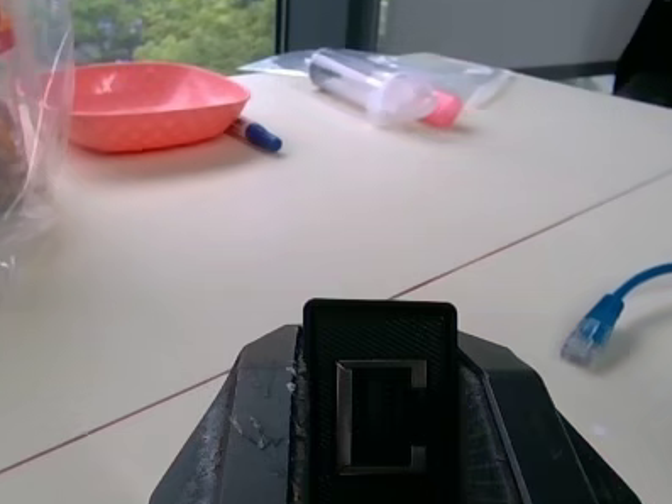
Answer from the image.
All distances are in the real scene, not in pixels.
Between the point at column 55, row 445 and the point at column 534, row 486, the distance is 173 mm.
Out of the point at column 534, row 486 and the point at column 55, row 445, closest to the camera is the point at column 534, row 486.
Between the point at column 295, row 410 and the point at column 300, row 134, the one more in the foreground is the point at column 295, row 410.
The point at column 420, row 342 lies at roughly 82 mm from the camera.
